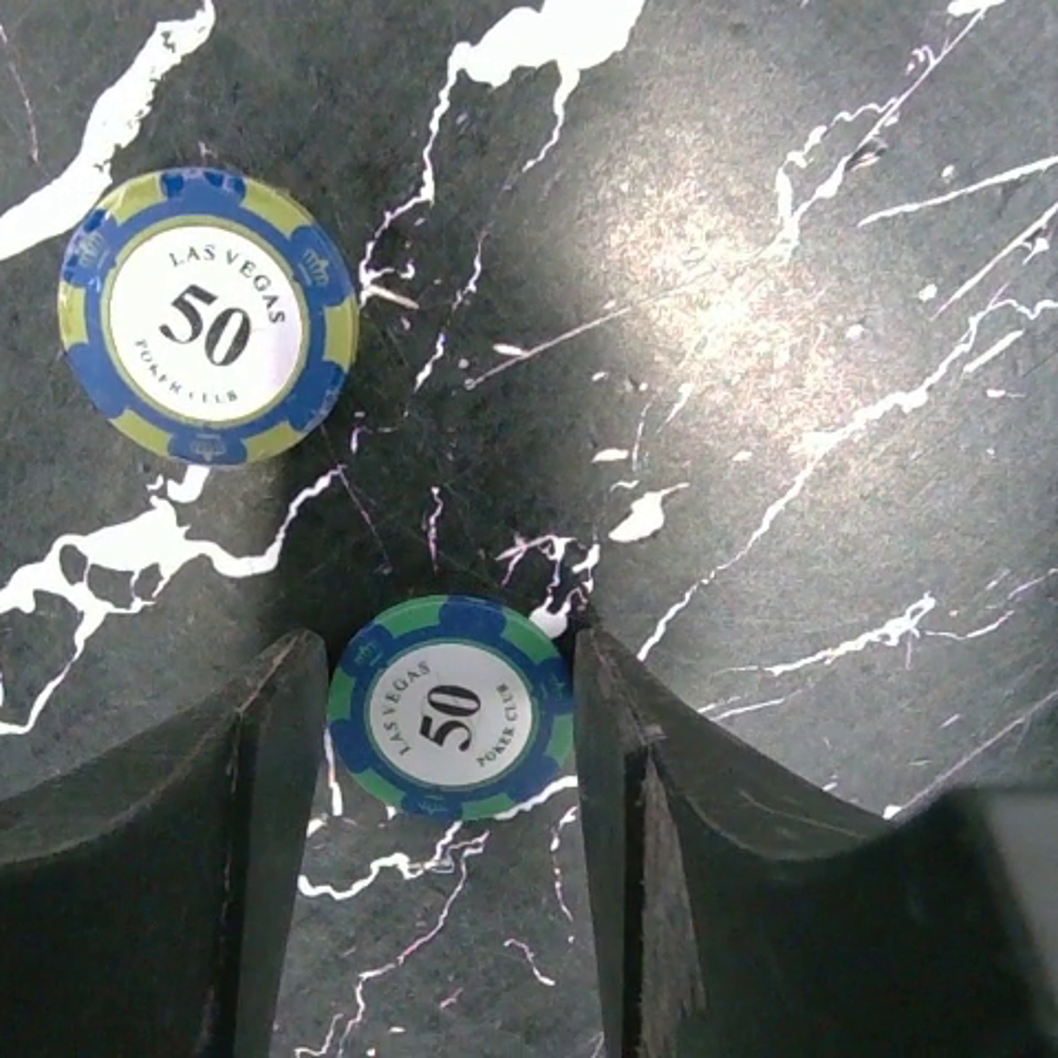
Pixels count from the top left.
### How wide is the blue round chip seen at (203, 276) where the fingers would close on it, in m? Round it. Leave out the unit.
0.04

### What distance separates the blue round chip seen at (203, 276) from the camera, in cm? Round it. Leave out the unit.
13

